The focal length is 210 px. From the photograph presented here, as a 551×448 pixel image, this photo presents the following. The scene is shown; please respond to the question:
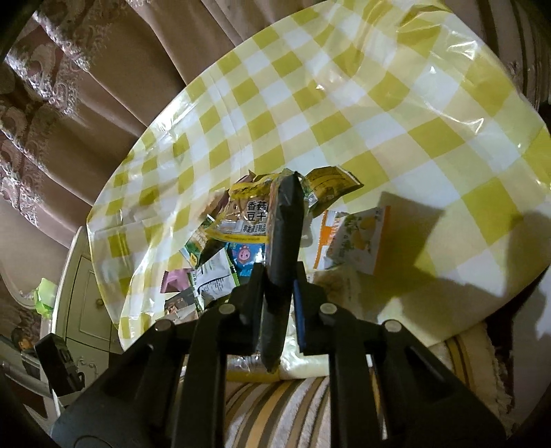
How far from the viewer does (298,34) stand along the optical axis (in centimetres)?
34.7

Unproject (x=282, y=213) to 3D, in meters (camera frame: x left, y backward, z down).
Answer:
(-0.002, -0.101, -0.001)

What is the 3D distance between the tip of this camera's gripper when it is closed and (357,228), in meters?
0.081

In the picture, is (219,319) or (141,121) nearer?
(219,319)

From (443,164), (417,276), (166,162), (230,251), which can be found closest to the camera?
(417,276)

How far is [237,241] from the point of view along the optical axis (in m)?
0.206

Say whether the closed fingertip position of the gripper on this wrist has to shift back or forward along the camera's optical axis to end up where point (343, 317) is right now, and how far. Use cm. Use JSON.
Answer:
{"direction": "back", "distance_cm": 5.7}

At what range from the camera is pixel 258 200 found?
0.740ft

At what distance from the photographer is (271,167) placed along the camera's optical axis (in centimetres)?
32.1

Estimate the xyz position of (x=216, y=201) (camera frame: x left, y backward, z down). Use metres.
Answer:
(0.102, -0.335, -0.021)

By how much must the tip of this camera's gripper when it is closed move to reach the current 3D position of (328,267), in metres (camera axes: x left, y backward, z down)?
(-0.045, -0.063, 0.013)

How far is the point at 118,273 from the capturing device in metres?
0.408

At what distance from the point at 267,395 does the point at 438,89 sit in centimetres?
38.4

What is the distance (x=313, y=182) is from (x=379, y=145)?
96 mm

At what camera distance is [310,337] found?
6.8 centimetres

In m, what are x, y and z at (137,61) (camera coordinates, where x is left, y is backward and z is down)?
(0.374, -0.353, -0.404)

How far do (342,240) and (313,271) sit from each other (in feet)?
0.155

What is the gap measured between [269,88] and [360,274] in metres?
0.397

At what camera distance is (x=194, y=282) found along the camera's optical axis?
10.01 inches

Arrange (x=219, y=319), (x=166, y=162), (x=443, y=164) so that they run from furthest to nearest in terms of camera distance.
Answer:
(x=166, y=162) > (x=443, y=164) > (x=219, y=319)

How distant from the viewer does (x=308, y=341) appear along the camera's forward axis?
0.218 ft

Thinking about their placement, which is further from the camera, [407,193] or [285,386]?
[407,193]

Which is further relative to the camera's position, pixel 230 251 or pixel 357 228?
pixel 230 251

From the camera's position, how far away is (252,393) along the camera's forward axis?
0.146m

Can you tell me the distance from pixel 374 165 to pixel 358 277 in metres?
0.125

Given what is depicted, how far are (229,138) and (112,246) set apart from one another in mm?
399

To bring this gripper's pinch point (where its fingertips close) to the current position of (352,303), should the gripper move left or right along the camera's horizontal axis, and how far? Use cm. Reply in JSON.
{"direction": "right", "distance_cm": 6.2}
